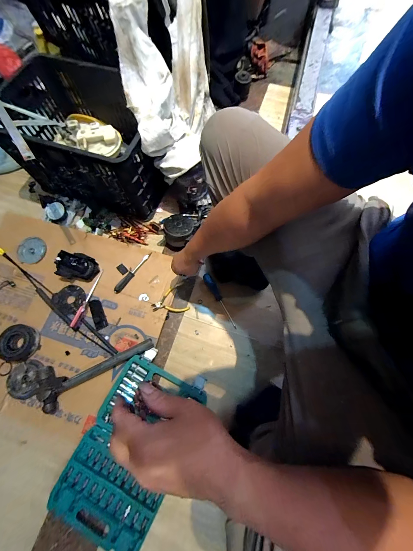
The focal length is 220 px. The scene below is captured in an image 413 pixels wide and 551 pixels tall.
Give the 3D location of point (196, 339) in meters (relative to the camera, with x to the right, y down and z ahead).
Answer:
(-0.031, 0.202, 0.697)

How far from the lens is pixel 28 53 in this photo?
984 millimetres

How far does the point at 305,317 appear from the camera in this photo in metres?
0.356

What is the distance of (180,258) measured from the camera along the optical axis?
53.9 cm

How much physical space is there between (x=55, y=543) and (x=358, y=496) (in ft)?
2.589

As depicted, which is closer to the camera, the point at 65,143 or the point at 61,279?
the point at 65,143

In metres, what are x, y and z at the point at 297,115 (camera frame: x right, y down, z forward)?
(0.355, -0.622, 0.861)

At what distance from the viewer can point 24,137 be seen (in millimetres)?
586

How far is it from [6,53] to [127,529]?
175.2cm

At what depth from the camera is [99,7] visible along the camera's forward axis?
2.035 feet

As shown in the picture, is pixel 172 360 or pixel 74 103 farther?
pixel 74 103

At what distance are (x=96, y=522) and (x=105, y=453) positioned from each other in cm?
15.6

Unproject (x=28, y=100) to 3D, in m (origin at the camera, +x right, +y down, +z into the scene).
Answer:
(-0.629, -0.619, 0.785)

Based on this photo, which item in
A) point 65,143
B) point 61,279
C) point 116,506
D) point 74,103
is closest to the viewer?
point 116,506

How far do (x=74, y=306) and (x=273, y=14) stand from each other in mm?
1652

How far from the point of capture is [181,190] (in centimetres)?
84.3

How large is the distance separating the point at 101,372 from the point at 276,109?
1297 millimetres

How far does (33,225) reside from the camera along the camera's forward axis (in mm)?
811

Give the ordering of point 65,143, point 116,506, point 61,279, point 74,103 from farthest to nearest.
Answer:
point 74,103
point 61,279
point 65,143
point 116,506

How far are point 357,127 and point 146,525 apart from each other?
88.4 centimetres

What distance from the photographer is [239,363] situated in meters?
0.665

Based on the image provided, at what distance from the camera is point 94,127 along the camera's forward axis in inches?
24.85

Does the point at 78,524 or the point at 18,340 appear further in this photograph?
the point at 18,340
